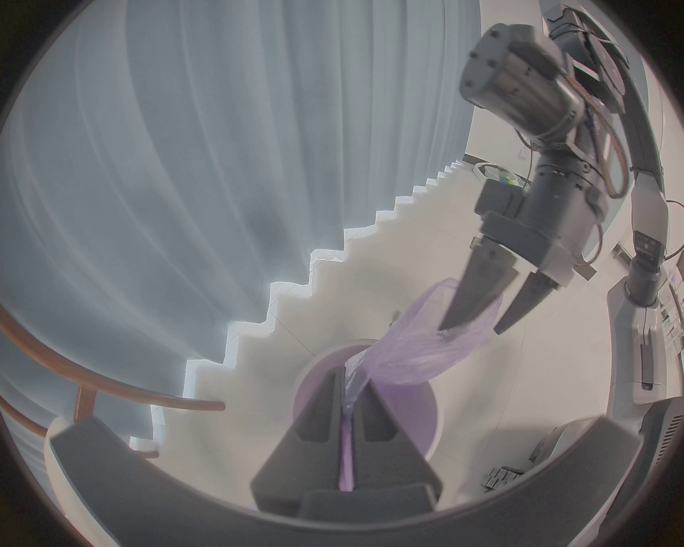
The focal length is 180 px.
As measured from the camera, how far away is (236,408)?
1.358 feet

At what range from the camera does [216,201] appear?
0.326 m

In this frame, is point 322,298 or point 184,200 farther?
point 322,298

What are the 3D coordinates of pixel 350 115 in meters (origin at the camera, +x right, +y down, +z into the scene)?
(0.028, -0.484, 0.457)

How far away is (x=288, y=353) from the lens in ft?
1.709

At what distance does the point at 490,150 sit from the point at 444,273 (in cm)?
178.8

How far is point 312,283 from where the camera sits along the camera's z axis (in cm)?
68.6

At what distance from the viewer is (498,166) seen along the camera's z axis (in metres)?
1.316

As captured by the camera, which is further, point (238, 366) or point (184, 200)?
point (238, 366)

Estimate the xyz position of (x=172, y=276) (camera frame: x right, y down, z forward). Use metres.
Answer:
(-0.388, 0.006, 0.334)

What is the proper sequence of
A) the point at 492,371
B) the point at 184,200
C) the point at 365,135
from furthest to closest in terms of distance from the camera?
the point at 365,135 > the point at 492,371 > the point at 184,200

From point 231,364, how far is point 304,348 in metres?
0.251

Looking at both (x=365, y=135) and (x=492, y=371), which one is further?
(x=365, y=135)

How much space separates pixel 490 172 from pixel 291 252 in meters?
1.900

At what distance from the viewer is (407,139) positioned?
69.8cm

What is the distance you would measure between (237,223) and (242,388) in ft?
1.540

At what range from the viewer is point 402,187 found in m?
0.936

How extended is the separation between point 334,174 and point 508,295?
78.1 centimetres

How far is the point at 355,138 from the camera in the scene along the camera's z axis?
52.2 centimetres

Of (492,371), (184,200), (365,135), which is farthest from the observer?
(365,135)

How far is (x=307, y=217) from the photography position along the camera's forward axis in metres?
0.610

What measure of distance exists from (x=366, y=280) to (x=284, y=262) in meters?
0.298

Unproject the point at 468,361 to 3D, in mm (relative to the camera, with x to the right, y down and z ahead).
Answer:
(379, 261, 449)
